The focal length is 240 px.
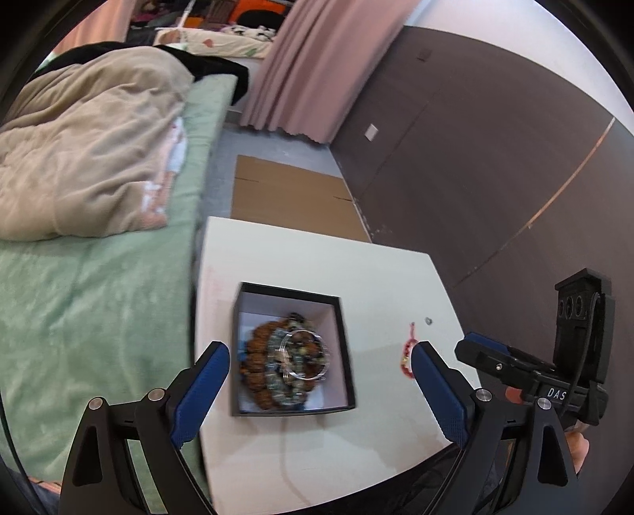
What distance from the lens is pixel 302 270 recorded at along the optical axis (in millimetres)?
333

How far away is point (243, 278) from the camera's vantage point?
286 mm

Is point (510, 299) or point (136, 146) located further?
point (510, 299)

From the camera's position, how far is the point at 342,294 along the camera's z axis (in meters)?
0.34

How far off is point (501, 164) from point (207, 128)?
906 millimetres

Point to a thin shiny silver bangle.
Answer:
(303, 355)

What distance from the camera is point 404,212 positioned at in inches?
40.57

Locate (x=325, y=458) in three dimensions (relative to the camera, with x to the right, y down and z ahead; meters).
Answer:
(0.007, 0.189, 0.199)

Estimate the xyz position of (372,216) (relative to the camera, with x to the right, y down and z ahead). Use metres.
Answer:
(0.280, -0.307, 1.238)

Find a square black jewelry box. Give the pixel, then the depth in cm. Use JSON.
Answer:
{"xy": [345, 349], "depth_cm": 23.0}

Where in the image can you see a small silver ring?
(429, 319)

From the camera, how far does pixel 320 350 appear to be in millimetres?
242

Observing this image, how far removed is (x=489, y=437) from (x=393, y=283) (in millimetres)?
364

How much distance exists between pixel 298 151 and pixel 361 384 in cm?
157.8

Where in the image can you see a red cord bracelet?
(408, 351)

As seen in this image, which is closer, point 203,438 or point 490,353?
point 490,353

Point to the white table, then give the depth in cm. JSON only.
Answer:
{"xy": [317, 258], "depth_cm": 35.9}

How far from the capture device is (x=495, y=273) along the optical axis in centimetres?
63.7

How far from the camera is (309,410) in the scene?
17.7 cm

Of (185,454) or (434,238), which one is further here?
(434,238)

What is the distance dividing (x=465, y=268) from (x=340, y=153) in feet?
4.07

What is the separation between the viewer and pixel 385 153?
1152 mm
